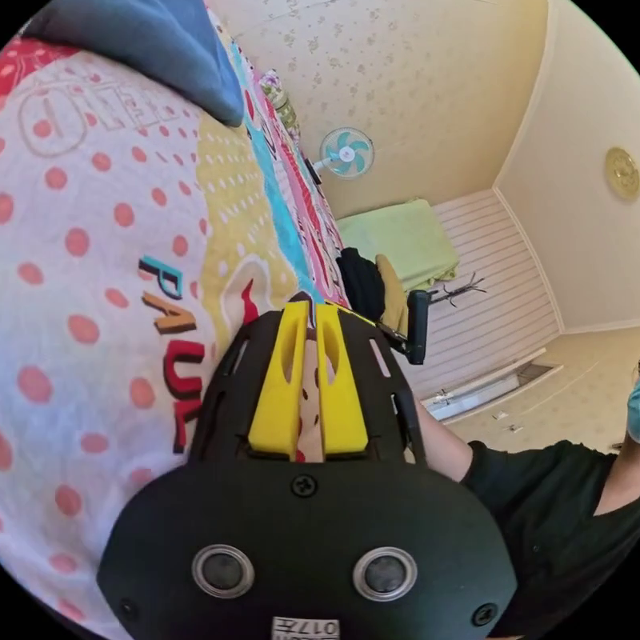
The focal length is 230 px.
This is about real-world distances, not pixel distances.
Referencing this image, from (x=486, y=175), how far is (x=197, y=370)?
3.42 m

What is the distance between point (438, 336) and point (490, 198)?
205.2 cm

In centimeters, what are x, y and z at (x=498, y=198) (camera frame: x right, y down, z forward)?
(244.8, -161.7, 223.4)

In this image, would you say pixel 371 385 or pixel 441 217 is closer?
pixel 371 385

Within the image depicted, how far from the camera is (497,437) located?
1107 millimetres

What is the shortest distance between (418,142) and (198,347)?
2.36 meters

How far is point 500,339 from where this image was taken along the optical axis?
2.12m

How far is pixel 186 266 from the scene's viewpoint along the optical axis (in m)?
0.11

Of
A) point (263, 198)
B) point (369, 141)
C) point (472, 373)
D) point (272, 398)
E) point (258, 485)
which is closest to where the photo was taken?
point (258, 485)

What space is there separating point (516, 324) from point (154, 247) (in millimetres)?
3107

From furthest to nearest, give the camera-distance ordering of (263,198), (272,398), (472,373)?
(472,373) → (263,198) → (272,398)

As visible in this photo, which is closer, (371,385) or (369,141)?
(371,385)

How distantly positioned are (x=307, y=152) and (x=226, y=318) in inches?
73.43

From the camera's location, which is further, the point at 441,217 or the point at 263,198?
the point at 441,217

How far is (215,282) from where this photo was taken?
0.446 ft

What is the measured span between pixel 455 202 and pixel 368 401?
3323mm

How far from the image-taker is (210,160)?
16.9 centimetres

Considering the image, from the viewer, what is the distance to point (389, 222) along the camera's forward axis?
2244 millimetres

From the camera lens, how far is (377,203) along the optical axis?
2.27 meters

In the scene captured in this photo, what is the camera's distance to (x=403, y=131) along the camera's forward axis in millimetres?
1415

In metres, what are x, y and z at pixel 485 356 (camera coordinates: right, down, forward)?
(1.875, 0.428, 2.154)

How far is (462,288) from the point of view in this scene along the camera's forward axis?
227.9 cm

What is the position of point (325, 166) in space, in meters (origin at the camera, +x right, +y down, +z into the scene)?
(0.044, -1.144, 1.459)
